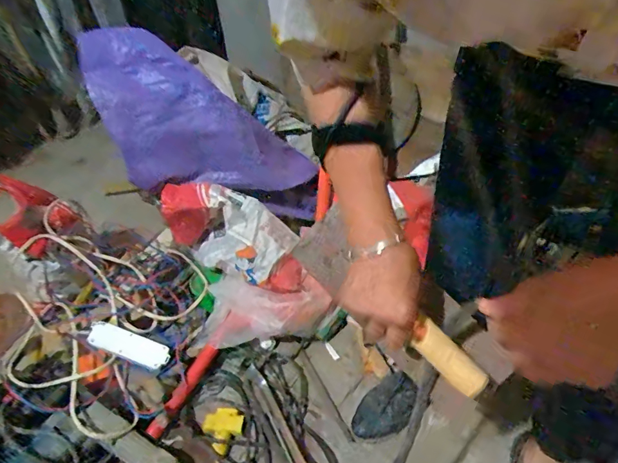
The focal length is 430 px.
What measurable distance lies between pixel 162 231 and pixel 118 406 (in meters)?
0.610

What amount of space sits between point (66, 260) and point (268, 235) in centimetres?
49.9

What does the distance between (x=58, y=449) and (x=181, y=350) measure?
10.96 inches

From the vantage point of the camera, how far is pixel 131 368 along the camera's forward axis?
35.37 inches

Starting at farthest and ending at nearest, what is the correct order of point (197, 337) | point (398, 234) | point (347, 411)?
point (197, 337), point (347, 411), point (398, 234)

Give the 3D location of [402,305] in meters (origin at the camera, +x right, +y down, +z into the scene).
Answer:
(0.085, 0.068, 0.392)

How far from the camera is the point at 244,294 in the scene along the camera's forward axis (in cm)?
96.3

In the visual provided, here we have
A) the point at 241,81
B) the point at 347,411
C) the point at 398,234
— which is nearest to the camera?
the point at 398,234

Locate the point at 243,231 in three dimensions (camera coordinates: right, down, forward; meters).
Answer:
(-0.147, -0.001, 0.952)

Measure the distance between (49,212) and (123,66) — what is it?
417mm

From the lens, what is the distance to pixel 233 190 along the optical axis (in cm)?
100.3

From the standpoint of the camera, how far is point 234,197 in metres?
0.991

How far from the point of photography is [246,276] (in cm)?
93.0

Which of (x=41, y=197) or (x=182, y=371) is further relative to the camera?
(x=41, y=197)

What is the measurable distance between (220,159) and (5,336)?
749 mm

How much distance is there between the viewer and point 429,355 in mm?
422

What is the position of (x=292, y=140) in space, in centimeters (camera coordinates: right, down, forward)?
(-4.8, -26.5, 124.4)

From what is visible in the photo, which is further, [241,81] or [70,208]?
[241,81]

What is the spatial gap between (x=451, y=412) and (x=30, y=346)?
1.005 m

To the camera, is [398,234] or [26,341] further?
[26,341]

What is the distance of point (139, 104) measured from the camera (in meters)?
1.023

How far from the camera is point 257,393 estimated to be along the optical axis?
90.4cm

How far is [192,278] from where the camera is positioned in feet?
3.666
